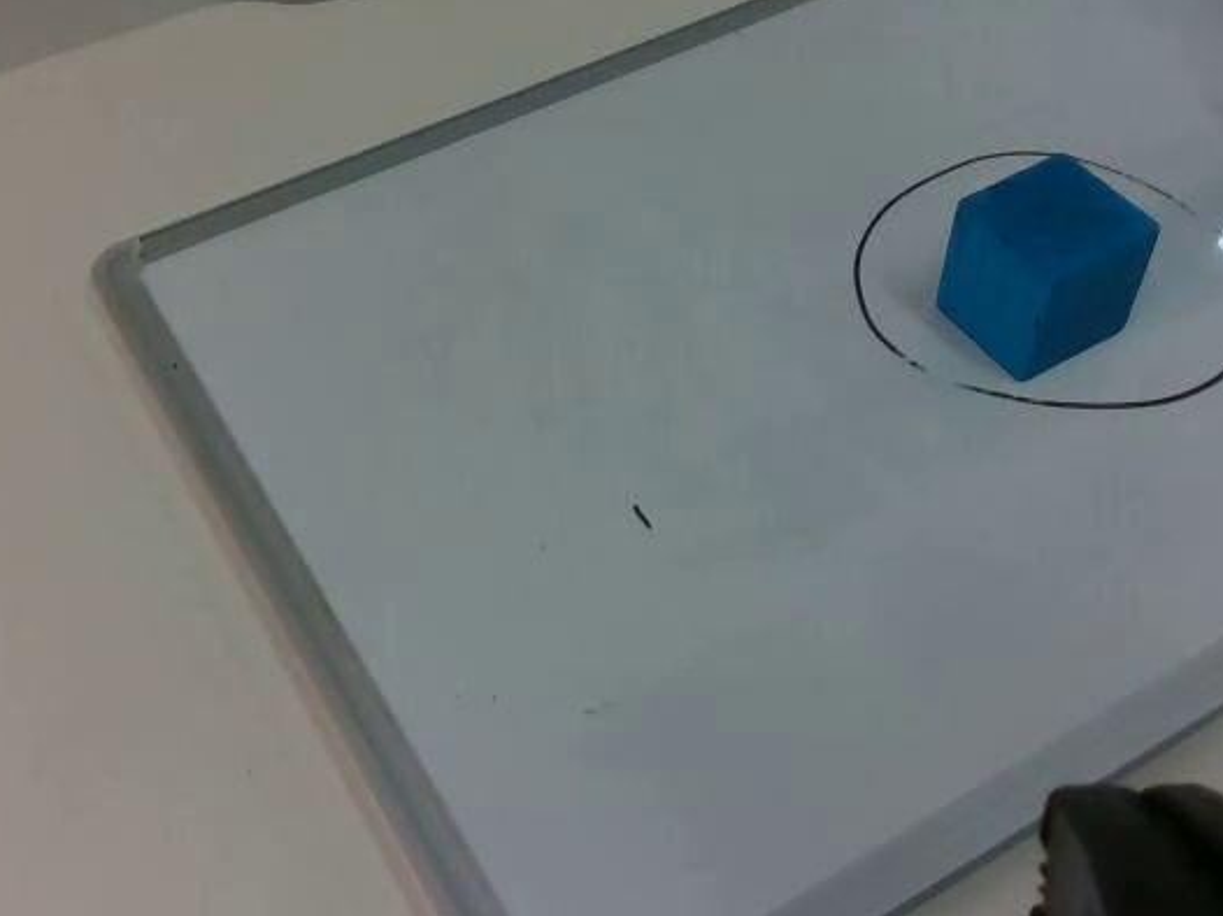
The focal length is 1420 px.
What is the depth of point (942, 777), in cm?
41.6
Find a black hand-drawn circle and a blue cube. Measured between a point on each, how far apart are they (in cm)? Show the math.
Black hand-drawn circle: pixel (998, 156), depth ≈ 59.8 cm
Blue cube: pixel (1049, 249), depth ≈ 48.2 cm
Offset across the image ≈ 6.1 cm
Depth offset = 59.8 − 48.2 = 11.6 cm
Total distance = √(offset across the image² + depth offset²) = √(6.1² + 11.6²) = 13.1 cm
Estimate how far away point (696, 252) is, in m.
0.571
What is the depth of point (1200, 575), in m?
0.455
